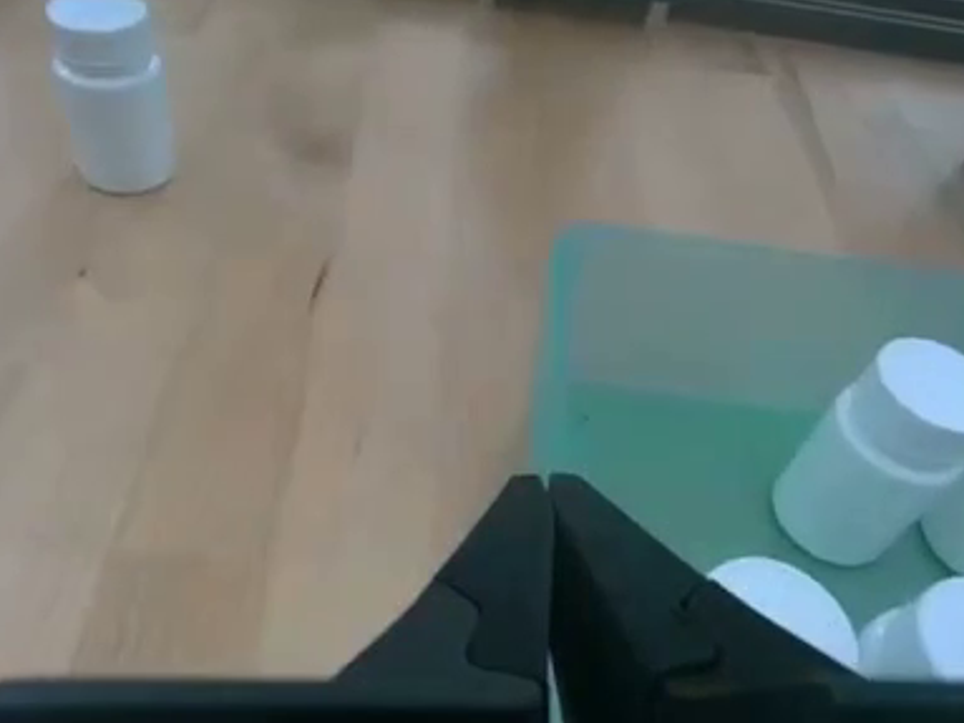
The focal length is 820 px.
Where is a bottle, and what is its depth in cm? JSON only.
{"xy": [897, 437], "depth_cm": 22.8}
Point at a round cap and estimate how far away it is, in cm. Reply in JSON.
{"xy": [773, 588], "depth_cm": 17.6}
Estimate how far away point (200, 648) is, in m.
0.22
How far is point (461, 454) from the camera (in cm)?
27.7
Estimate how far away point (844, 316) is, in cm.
28.1
